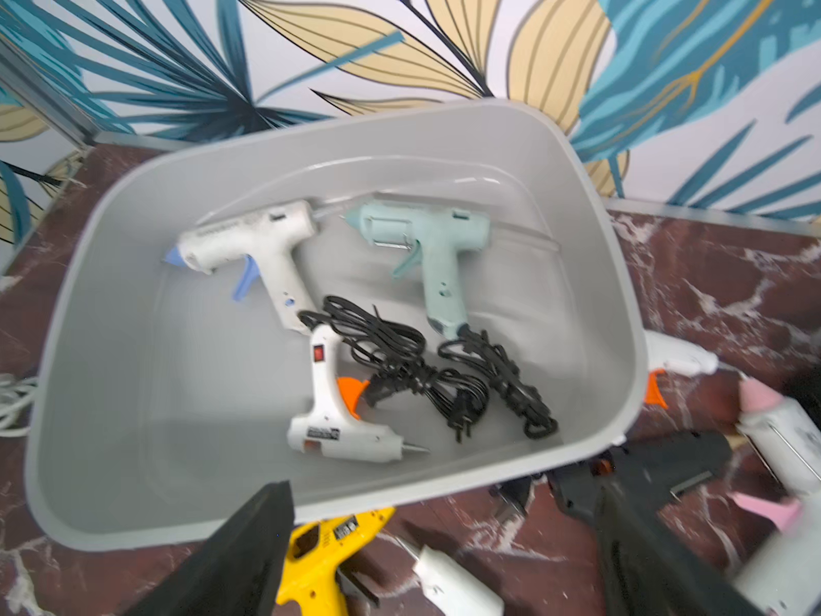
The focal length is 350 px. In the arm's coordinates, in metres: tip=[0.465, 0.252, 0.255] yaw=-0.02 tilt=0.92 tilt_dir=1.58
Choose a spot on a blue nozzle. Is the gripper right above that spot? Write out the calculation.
Blue nozzle: pixel (174, 256)
Going straight down, the gripper lands at: (450, 492)
Offset right in the picture ≈ -0.297 m
Offset up in the picture ≈ 0.209 m
Picture right, in the arm's axes = (cos(yaw), sin(yaw)) = (cos(-0.02), sin(-0.02)) = (1.000, -0.020)
Picture up, in the arm's axes = (-sin(yaw), cos(yaw)) = (0.020, 1.000)
Move = offset right × picture right + offset up × picture up = -0.297 × (1.000, -0.020) + 0.209 × (0.020, 1.000) = (-0.293, 0.215) m
New position = tip + move = (0.465, 0.252) + (-0.293, 0.215) = (0.172, 0.467) m
Distance to move = √((-0.293)² + 0.215²) = 0.363 m
Lined up (within 0.02 m)? 0.363 ≥ 0.02, so no
